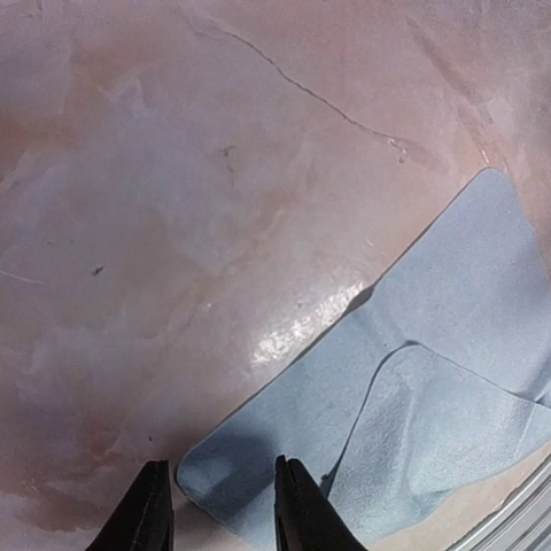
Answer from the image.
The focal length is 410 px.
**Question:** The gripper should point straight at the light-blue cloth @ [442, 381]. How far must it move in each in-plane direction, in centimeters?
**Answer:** 6.7 to the right / 1.2 up

